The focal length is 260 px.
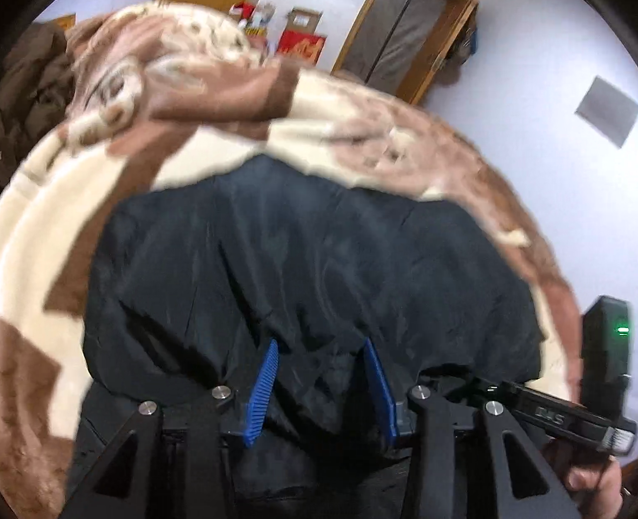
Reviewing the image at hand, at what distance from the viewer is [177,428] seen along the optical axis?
54 mm

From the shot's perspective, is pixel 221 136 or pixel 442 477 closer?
pixel 442 477

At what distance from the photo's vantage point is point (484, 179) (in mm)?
618

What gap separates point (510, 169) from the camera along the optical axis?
3.976 feet

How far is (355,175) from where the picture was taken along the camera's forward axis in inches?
16.23

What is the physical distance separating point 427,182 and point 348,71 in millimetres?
2602

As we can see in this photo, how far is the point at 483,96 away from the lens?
1.39m

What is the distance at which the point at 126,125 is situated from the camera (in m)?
0.30

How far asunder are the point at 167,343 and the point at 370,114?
59.1 centimetres

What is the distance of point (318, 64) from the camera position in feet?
6.44

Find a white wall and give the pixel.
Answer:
[572, 198]

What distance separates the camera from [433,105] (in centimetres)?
203.4

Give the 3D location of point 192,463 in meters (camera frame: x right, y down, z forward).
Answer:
(-0.031, 0.049, 0.041)

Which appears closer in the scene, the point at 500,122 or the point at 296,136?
the point at 296,136

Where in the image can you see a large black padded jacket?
(306, 257)

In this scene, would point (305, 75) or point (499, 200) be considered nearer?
point (305, 75)

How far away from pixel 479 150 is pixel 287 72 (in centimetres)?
164.8

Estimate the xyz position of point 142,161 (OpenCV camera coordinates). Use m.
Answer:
(-0.234, -0.135, 0.262)

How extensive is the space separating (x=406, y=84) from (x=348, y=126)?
2.43m

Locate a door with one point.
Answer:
[406,41]
